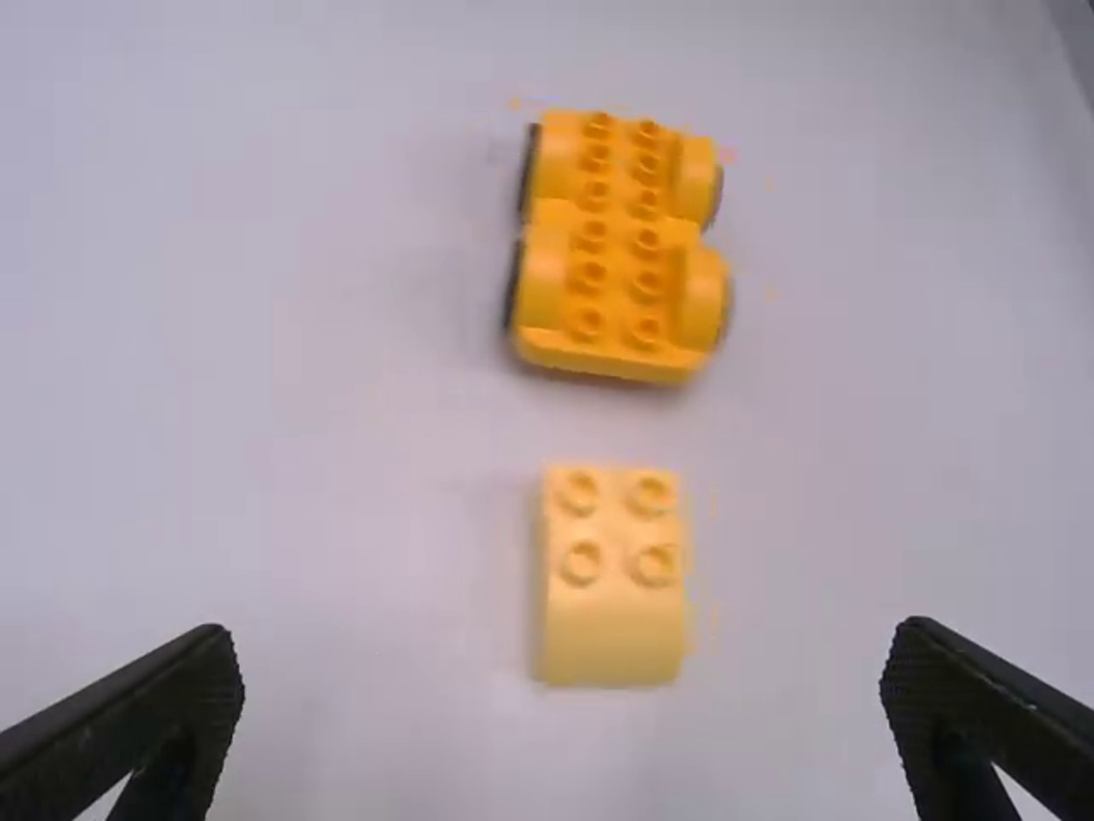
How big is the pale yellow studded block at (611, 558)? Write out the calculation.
Physical span ~ 4.9 cm
Edges: (611, 469), (611, 686)
Apparent span = 686 - 469 = 217 px
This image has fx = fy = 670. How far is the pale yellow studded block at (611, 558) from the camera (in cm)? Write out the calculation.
Distance from the camera = focal length * physical span / apparent span = 670 * 4.9 / 217 = 15.1 cm
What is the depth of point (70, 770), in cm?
6.4
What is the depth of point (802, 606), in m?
0.17
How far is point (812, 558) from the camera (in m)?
0.18
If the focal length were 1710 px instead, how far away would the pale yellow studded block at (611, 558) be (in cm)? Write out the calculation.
Distance from the camera = focal length * physical span / apparent span = 1710 * 4.9 / 217 = 38.6 cm
